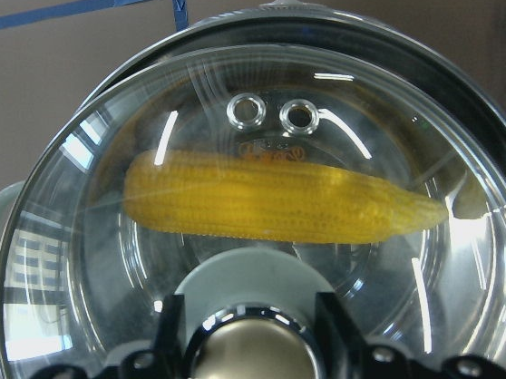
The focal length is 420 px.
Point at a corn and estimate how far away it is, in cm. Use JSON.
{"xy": [199, 192], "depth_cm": 22.8}
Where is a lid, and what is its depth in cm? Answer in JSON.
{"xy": [307, 152], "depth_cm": 24.0}
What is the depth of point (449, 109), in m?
0.177
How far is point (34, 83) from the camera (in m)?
0.338
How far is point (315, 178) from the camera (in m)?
0.225
